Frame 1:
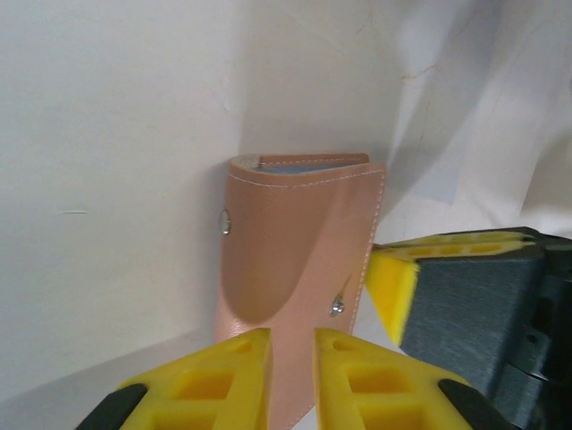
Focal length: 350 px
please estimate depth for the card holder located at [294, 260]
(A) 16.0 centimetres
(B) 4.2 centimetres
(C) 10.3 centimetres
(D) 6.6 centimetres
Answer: C
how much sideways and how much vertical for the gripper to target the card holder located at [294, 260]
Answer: Right by 0.1 centimetres, then up by 1.5 centimetres.
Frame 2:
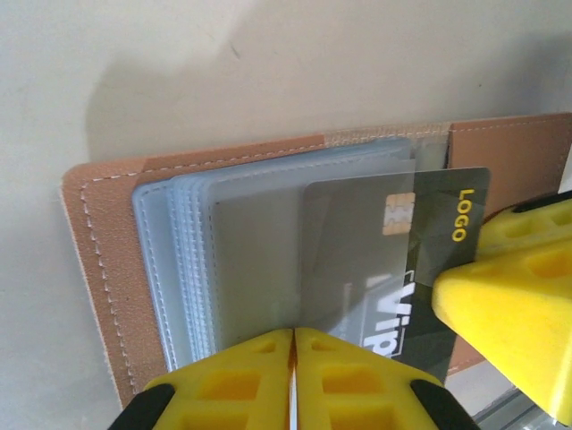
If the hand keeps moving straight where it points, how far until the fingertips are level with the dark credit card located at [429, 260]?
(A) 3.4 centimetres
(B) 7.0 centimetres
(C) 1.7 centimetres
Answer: C
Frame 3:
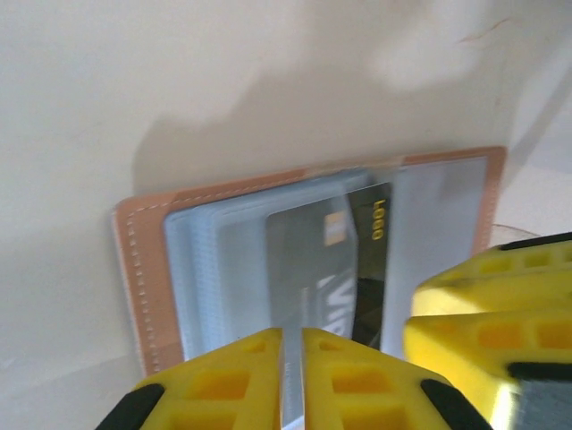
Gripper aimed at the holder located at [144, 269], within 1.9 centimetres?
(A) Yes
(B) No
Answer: B
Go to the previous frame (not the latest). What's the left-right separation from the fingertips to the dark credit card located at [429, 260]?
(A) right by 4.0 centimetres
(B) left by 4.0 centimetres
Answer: A
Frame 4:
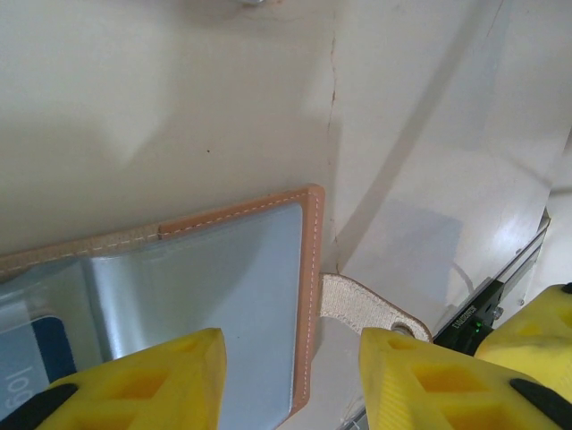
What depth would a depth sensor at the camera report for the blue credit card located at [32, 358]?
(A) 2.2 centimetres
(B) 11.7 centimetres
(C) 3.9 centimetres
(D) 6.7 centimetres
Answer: D
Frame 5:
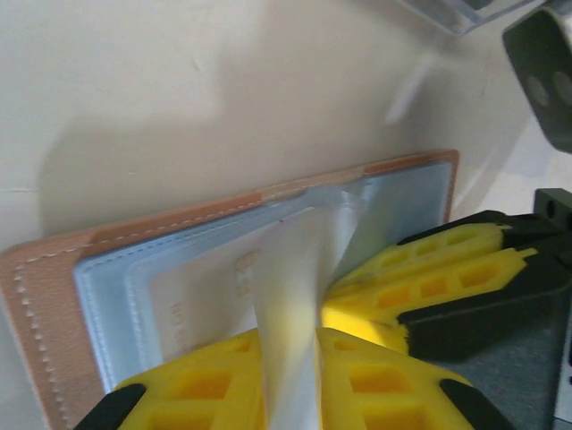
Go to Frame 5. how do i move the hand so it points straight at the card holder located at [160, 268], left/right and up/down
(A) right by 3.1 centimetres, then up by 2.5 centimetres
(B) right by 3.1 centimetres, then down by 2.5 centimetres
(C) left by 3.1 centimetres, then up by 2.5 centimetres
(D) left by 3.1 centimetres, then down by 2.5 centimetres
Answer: C
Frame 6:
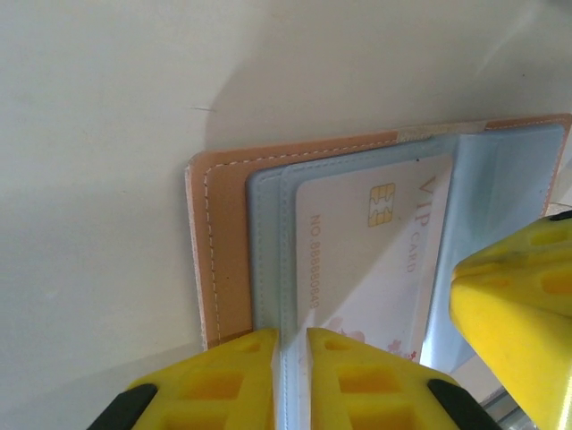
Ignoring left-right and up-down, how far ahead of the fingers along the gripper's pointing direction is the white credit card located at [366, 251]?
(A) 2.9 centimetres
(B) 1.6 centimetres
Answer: B
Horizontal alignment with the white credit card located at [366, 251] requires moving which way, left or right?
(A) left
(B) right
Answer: B
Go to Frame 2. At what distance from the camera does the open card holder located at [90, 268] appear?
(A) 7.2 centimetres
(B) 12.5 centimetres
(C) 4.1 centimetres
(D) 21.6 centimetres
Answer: A
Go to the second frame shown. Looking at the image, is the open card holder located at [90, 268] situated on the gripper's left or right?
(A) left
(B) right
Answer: A
